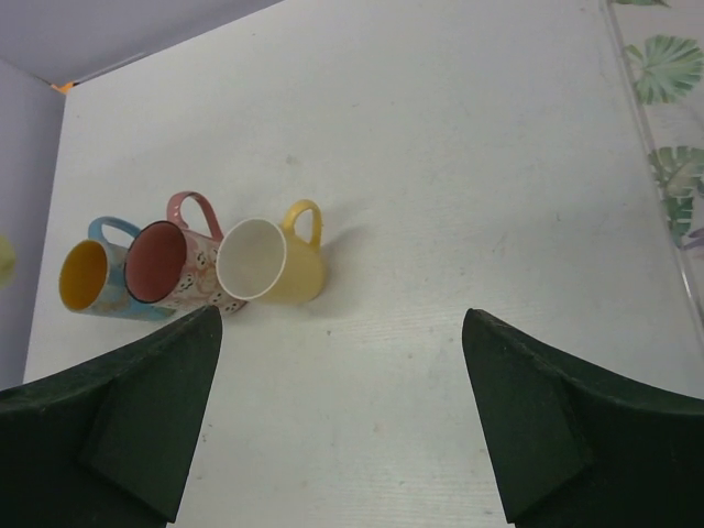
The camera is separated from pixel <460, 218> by 0.440 meters.
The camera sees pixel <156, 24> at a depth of 0.669 meters.
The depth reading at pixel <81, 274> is 0.519 meters.
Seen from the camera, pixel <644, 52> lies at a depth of 0.400 meters.
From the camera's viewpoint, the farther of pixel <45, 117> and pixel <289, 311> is pixel <45, 117>.
